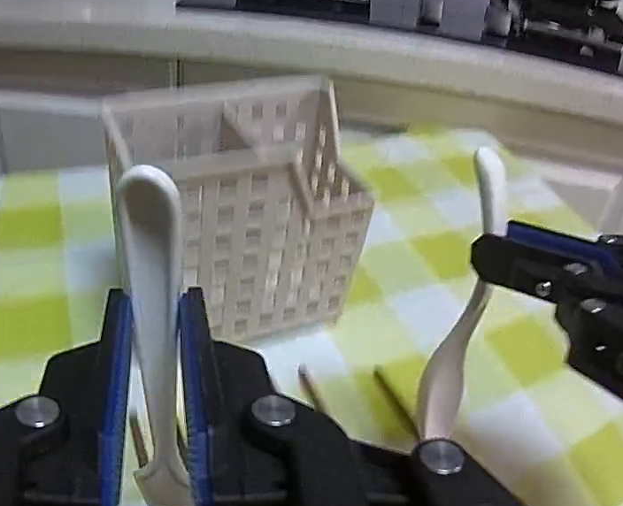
Question: Tell me how far into the scene pixel (456, 133) sits, measured from the camera. [mm] Digits only.
Answer: 659

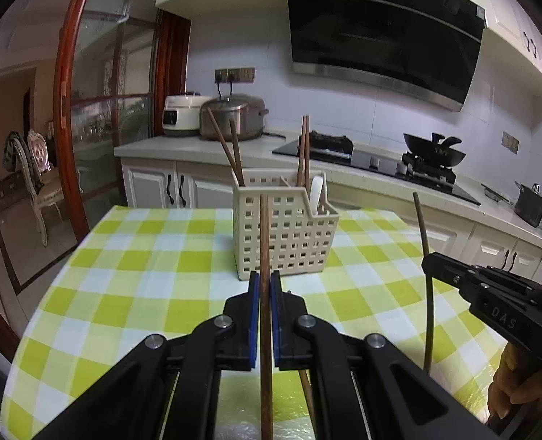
Question: Tell me how far into the scene pixel (195, 45) sits, measured from the camera. [mm] Digits only.
Answer: 1053

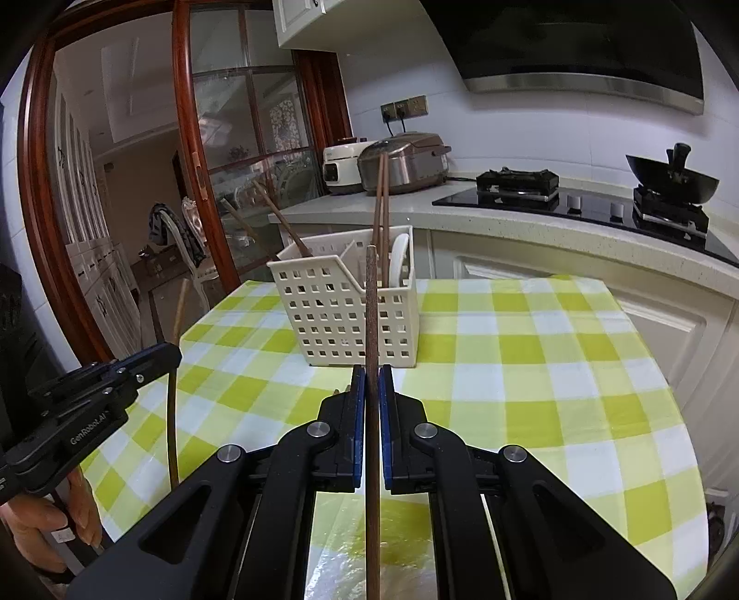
Question: Tell me how far into the scene pixel (570, 128) sits, measured from the camera. [mm] Digits only.
Answer: 661

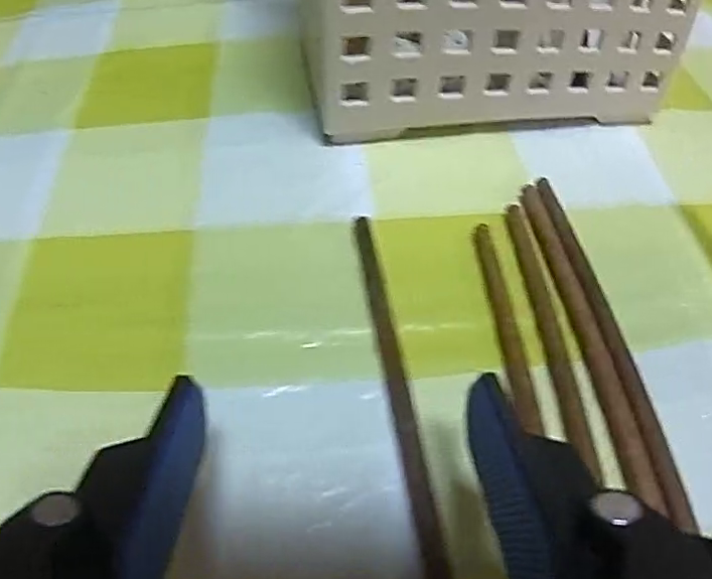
Question: Tell me how far into the scene pixel (12, 555) sits, measured from the camera. [mm] Digits only.
Answer: 67

